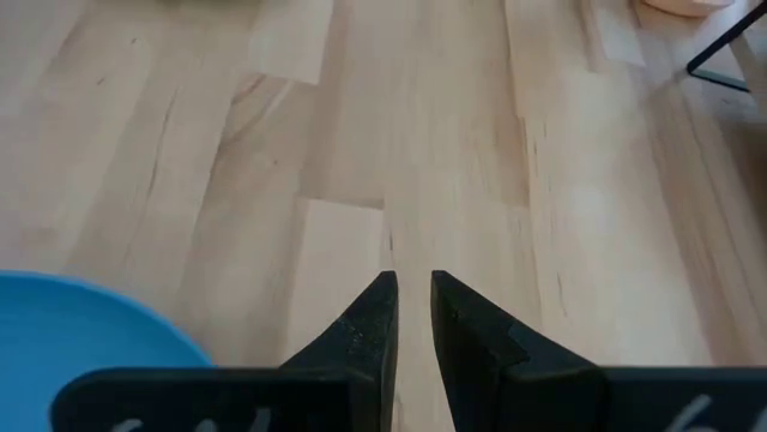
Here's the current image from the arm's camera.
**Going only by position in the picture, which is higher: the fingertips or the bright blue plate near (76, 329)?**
The fingertips are higher in the picture.

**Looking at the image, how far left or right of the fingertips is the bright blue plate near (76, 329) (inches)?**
For the bright blue plate near (76, 329): 5.0 inches to the left.

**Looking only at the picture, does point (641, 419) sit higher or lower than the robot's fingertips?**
Point (641, 419) is lower in the picture.

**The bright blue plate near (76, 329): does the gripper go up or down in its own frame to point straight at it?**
To aim directly at the bright blue plate near (76, 329), the end effector must shift, in its own frame, down.

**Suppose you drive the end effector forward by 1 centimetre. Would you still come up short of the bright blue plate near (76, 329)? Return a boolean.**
true

